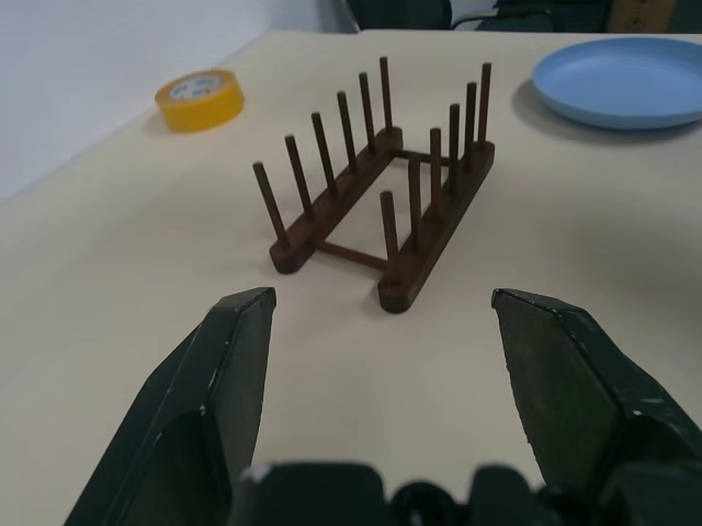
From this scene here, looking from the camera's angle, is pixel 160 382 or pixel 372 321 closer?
pixel 160 382

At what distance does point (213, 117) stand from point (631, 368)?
0.56m

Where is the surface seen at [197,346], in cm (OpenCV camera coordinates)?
(-2.5, 1.3, 7.0)

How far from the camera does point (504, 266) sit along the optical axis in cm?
30.6

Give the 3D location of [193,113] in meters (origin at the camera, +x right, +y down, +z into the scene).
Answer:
(-0.193, -0.186, 0.527)

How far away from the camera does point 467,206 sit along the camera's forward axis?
351 millimetres

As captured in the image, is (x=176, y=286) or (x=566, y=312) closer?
(x=566, y=312)

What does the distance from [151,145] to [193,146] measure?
0.06 metres

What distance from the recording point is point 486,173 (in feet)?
1.24

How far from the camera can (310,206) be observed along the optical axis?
342 mm

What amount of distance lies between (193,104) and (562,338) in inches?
21.36

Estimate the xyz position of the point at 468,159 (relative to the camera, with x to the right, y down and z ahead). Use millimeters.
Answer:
(98, -88, 358)

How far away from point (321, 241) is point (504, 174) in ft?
0.57

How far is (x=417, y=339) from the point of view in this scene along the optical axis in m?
0.28

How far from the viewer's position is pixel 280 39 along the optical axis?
2.413ft

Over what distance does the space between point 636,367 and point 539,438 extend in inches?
0.96

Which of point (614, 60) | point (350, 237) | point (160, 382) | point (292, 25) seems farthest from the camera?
point (292, 25)

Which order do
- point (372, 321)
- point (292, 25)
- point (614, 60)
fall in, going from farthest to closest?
1. point (292, 25)
2. point (614, 60)
3. point (372, 321)

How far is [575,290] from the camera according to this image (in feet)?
0.92

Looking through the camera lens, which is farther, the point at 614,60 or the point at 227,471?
the point at 614,60

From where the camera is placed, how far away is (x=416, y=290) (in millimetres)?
297

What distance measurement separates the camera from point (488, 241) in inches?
12.82

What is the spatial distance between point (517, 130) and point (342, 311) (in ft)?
0.87
